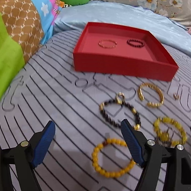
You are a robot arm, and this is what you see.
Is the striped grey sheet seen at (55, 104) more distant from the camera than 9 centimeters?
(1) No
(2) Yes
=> 2
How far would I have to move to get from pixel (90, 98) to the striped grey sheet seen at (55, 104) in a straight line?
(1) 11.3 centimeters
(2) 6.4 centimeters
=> 2
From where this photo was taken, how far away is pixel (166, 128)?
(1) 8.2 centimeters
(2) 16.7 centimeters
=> 2
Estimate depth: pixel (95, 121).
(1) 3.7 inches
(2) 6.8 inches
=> 2
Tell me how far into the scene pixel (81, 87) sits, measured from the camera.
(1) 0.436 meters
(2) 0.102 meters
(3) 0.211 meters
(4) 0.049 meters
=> 3
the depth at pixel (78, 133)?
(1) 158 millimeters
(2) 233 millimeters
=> 1
